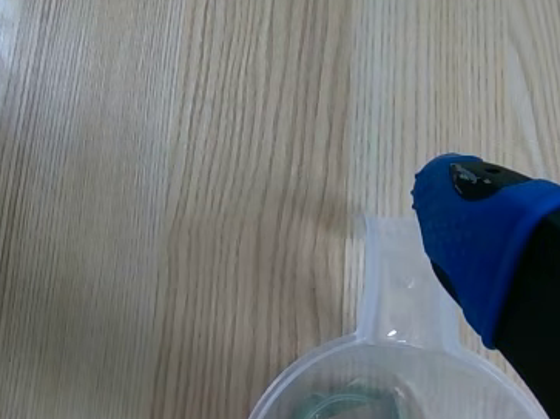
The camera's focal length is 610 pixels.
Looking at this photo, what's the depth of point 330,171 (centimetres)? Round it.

29

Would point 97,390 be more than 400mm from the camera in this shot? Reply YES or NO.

NO

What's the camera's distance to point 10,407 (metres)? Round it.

0.26

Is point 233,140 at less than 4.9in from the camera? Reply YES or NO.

NO

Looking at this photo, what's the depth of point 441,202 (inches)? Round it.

4

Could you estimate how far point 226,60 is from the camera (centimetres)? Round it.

30

